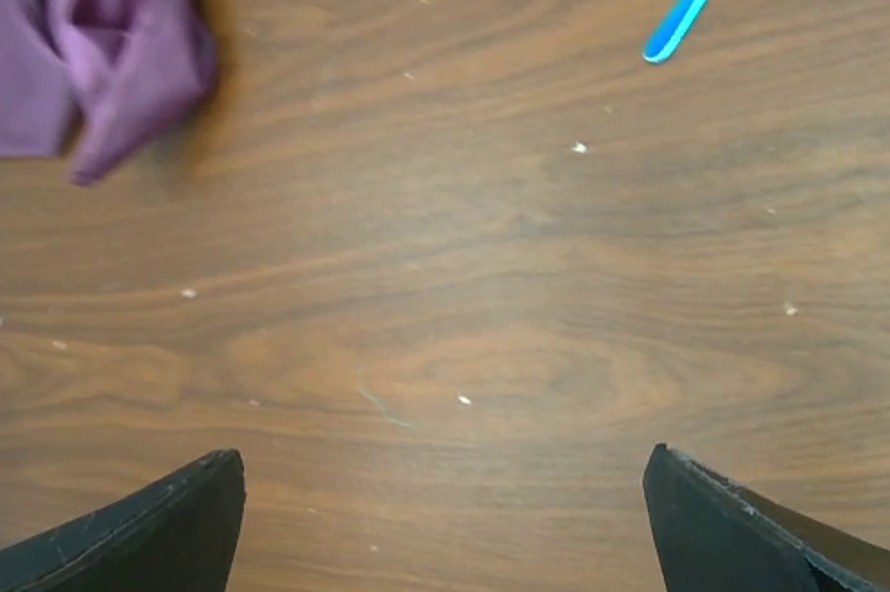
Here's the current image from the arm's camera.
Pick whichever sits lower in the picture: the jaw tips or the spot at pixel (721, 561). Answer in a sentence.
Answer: In the picture, the spot at pixel (721, 561) appears lower than the jaw tips.
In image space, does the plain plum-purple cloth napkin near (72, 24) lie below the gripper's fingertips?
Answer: No.
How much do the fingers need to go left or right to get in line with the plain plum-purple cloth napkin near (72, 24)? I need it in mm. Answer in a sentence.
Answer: To line the gripper up with the plain plum-purple cloth napkin, it needs to move 235 mm to the left.
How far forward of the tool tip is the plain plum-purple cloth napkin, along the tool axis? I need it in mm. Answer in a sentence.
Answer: Along where the gripper points, the separation between its tips and the plain plum-purple cloth napkin is 368 mm.
